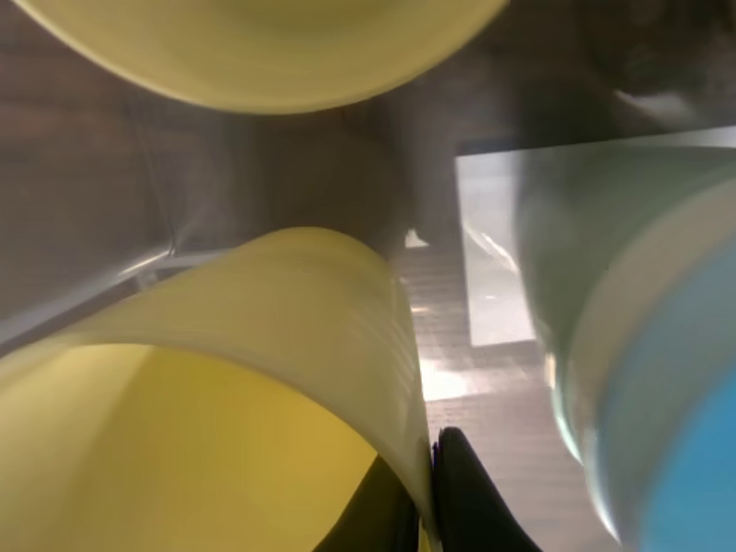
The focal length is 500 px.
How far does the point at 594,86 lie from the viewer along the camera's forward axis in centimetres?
15.2

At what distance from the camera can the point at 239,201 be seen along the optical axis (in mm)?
177

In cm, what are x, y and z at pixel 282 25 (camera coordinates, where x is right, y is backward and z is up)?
(-2.1, -12.9, 6.4)

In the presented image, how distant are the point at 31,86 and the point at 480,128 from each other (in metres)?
0.145

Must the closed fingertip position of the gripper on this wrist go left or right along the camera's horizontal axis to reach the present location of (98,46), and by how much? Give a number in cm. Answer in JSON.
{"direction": "left", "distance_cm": 5.8}

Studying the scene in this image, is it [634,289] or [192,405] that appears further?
[192,405]

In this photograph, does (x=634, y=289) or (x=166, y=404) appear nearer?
(x=634, y=289)

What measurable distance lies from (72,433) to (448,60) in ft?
0.458

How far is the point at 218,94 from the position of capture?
101 millimetres

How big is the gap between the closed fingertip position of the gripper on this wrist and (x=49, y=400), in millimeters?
72

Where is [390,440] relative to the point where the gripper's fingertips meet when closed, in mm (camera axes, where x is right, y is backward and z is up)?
(-5, 22, 10)

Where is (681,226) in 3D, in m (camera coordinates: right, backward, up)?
(0.049, -0.074, 0.008)

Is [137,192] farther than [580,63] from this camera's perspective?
Yes

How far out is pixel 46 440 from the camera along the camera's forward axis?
4.09 inches

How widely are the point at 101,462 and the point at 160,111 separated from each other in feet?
0.357

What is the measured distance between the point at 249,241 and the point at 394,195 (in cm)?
5.5

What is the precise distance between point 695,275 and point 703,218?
0.042 feet

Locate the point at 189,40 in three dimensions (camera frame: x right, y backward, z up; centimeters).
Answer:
(-3.8, -11.1, 5.1)

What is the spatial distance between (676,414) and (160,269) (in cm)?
17.5

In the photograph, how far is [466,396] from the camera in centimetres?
20.1

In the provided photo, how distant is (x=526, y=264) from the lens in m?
0.174

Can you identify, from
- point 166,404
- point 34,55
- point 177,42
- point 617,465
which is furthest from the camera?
point 34,55

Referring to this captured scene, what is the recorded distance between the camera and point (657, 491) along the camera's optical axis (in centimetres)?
6.1

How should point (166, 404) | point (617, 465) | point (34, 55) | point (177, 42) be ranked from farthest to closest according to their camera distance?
point (34, 55)
point (166, 404)
point (177, 42)
point (617, 465)

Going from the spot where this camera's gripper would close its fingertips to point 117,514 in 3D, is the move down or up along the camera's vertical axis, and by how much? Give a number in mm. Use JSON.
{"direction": "down", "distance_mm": 18}

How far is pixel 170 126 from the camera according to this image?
170 millimetres

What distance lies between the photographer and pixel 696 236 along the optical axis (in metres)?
0.069
